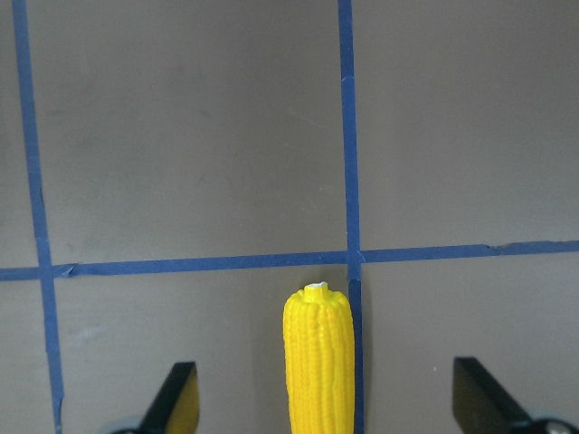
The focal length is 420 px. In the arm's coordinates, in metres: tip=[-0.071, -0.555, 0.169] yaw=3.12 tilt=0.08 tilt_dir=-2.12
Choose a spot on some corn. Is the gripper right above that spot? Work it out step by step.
Corn: at (318, 330)
Spot straight below the gripper: (302, 290)
Gap right in the picture ≈ 0.009 m
Gap up in the picture ≈ -0.023 m
Picture right, in the arm's axes = (cos(yaw), sin(yaw)) = (cos(3.12), sin(3.12)) = (-1.000, 0.022)
Picture up, in the arm's axes = (-sin(yaw), cos(yaw)) = (-0.022, -1.000)
Move = gap right × picture right + gap up × picture up = 0.009 × (-1.000, 0.022) + (-0.023) × (-0.022, -1.000) = (-0.008, 0.023) m
New position = tip + move = (-0.071, -0.555) + (-0.008, 0.023) = (-0.079, -0.532) m
Length of the move = √((-0.008)² + 0.023²) = 0.024 m
Lined up (within 0.02 m)? 0.024 ≥ 0.02, so no
